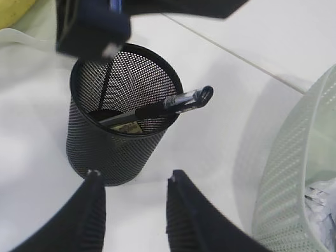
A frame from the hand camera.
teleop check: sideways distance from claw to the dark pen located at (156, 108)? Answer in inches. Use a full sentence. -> The horizontal offset in the image from the tool tip to the dark pen located at (156, 108) is 0.7 in to the right.
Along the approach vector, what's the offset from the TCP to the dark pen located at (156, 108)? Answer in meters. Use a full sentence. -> In the gripper's forward direction, the gap from the tips to the dark pen located at (156, 108) measures 0.106 m.
